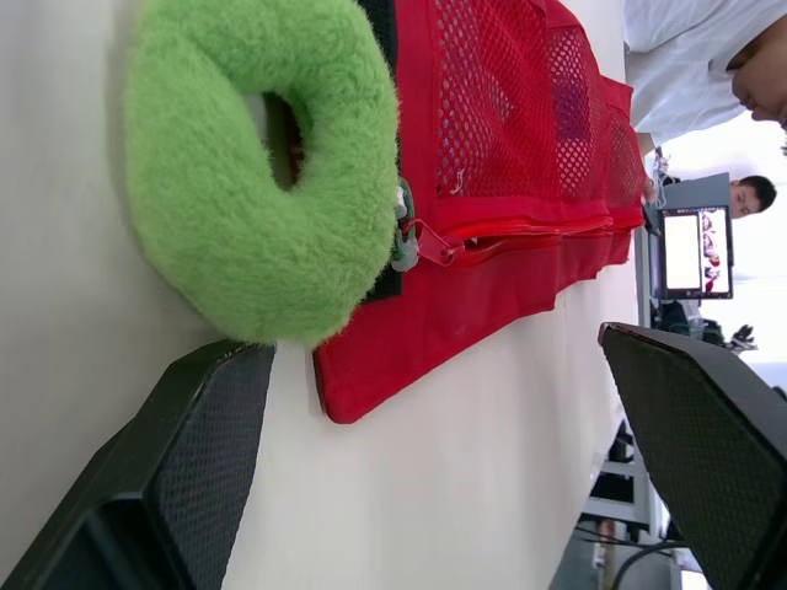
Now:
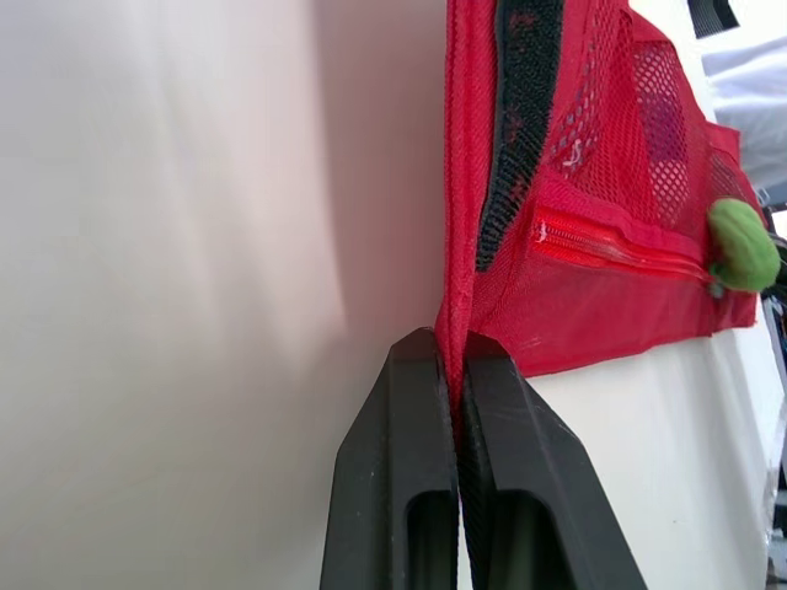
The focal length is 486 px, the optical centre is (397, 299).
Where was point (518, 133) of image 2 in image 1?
moved
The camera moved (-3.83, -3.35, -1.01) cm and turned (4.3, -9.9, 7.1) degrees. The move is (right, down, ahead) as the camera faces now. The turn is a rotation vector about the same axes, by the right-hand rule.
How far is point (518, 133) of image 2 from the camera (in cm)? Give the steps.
Same point in image 1: it moved, so can't triangulate
Depth ≈ 8.8 cm
